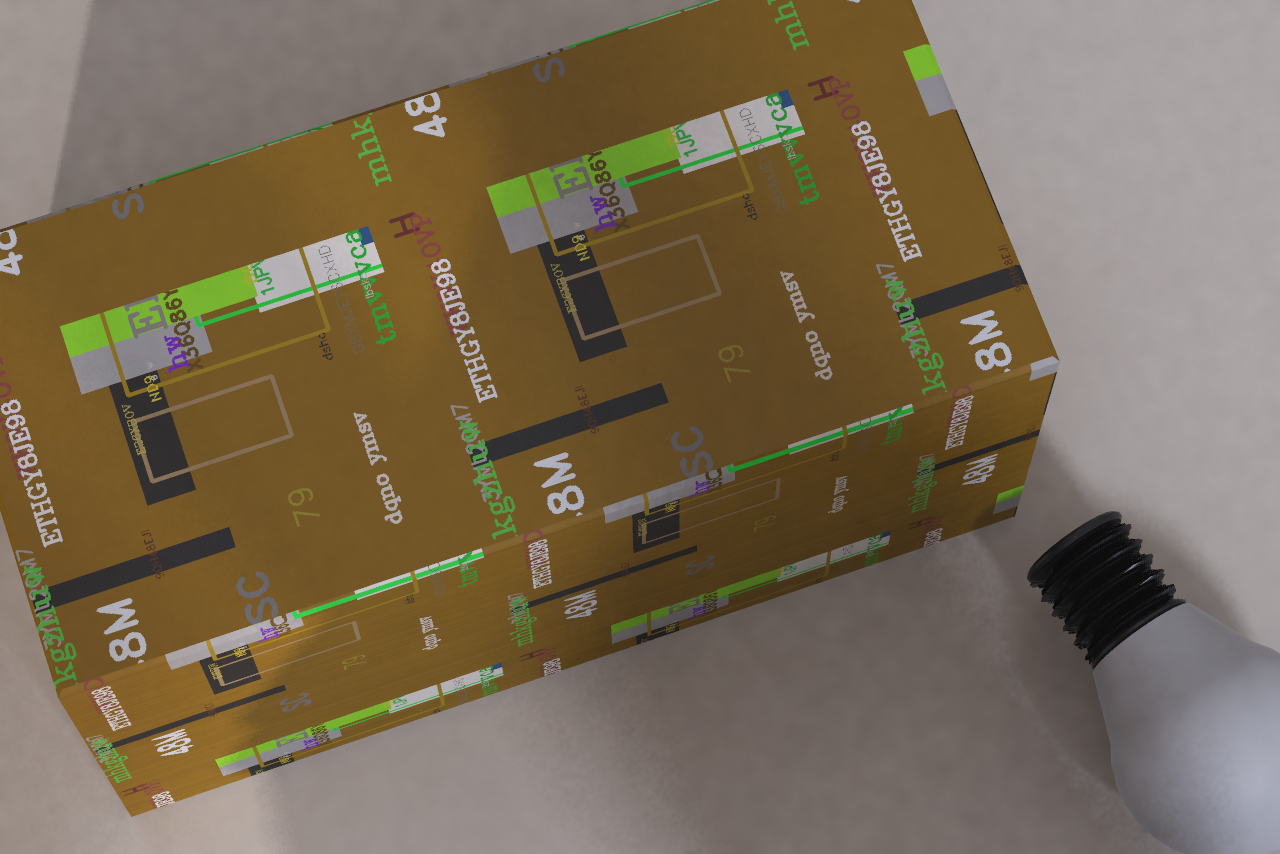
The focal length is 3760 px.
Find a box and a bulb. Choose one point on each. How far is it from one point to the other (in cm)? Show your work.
Box: at (505, 382), depth ≈ 49.0 cm
Bulb: at (1171, 695), depth ≈ 51.9 cm
Gap in the image plane ≈ 10.1 cm
Depth gap = 51.9 - 49.0 = 2.9 cm
Distance = √(gap in the image plane² + depth gap²) = √(10.1² + 2.9²) = 10.5 cm
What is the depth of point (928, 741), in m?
0.55
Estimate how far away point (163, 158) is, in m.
0.58
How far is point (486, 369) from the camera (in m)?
0.49
